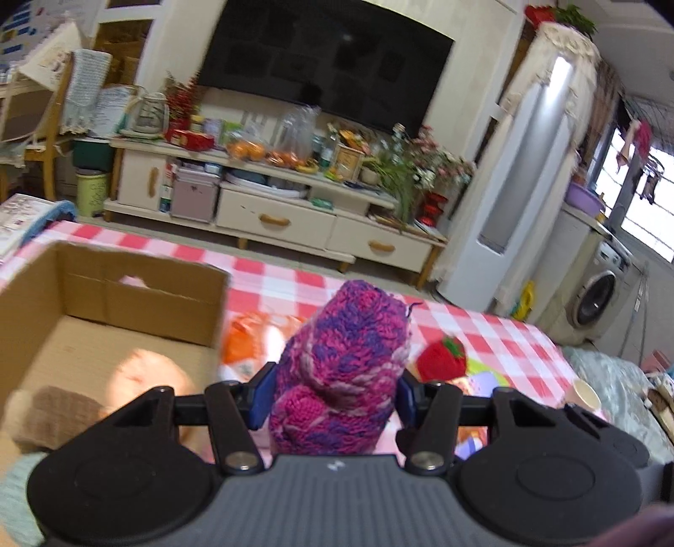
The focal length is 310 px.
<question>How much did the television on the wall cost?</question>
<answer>I can't tell the television's price from what I see.</answer>
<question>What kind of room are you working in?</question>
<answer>A cluttered living room</answer>
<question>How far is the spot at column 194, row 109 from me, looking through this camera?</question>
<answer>Looks like 119 cm.</answer>
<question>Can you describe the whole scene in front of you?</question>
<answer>A black gripper is holding a knitted purple and pink item above a table, with an open cardboard box on the left. Behind it, a long, low cabinet crowded with plants, bags and other household items stands beneath a large dark television. To the right are a tall, pale appliance with a lacy cover and a front-loading washing machine near a bright window.</answer>
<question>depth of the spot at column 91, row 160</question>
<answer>It's about 104 cm away.</answer>
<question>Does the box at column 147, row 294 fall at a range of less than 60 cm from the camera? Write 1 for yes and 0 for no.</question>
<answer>1</answer>
